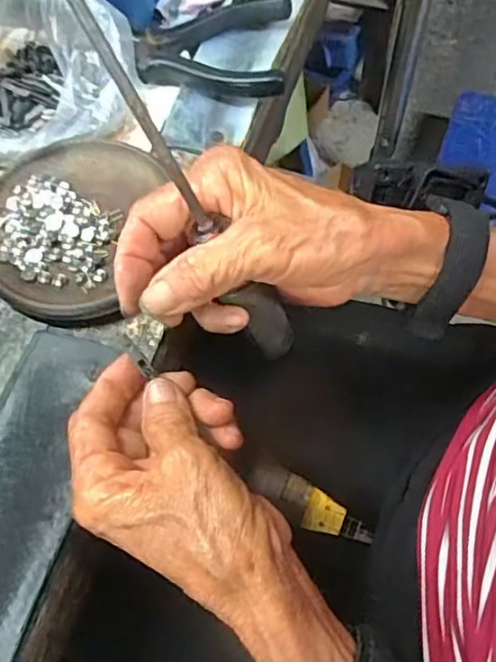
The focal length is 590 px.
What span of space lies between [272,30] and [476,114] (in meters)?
0.805

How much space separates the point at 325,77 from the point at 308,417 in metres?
0.970

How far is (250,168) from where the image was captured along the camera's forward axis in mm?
253

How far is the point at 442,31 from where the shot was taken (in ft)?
4.489

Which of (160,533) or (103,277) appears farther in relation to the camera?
(103,277)

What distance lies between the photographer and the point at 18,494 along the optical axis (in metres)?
0.271

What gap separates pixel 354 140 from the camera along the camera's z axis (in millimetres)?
1259

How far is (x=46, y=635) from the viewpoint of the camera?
265 millimetres

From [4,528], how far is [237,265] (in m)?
0.157

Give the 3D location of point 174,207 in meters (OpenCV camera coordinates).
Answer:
(-0.030, -0.050, 0.255)

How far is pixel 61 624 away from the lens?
0.278m

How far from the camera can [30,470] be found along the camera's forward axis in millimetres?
277

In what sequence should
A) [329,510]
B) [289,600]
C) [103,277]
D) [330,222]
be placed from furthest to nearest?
[329,510] > [103,277] > [330,222] > [289,600]

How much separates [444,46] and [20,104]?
47.97 inches

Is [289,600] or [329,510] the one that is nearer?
[289,600]

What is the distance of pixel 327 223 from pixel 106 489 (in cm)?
13.6

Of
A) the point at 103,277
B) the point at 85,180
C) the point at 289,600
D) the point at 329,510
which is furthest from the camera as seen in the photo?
the point at 329,510

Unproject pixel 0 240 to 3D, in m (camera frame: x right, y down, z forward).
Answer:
(-0.135, -0.048, 0.339)

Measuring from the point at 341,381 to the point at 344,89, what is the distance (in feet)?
3.204

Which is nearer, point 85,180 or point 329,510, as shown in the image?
point 85,180

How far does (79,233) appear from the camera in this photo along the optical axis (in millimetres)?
346

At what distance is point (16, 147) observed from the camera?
0.366 metres

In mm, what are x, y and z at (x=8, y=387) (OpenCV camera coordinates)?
(-118, 30, 299)
